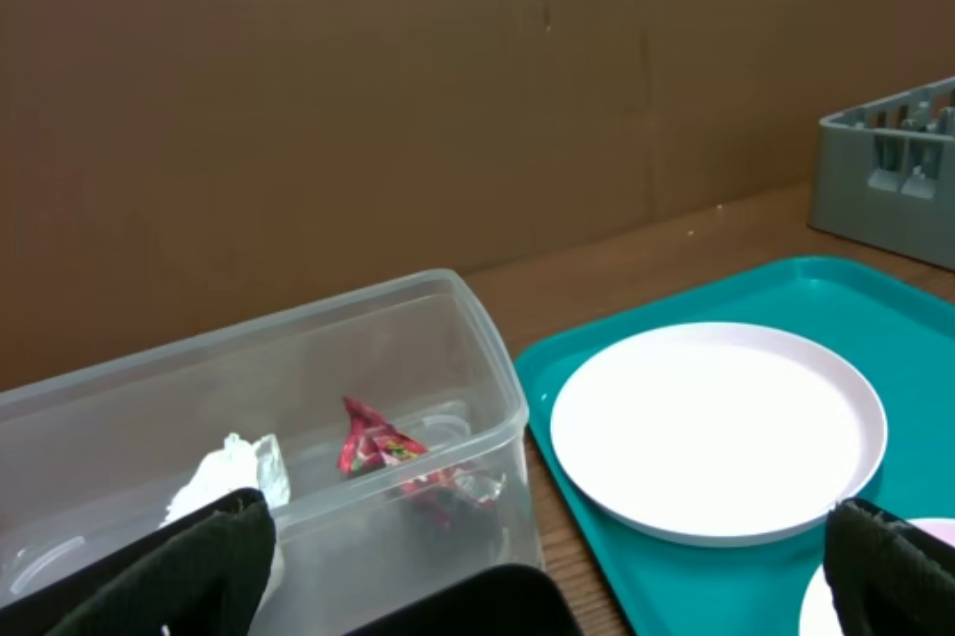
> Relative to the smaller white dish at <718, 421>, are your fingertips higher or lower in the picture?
lower
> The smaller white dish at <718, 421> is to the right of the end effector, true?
yes
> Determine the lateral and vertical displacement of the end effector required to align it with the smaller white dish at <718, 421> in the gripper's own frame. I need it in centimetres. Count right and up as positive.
10.1, -13.8
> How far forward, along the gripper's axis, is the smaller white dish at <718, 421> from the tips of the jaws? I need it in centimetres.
21.6
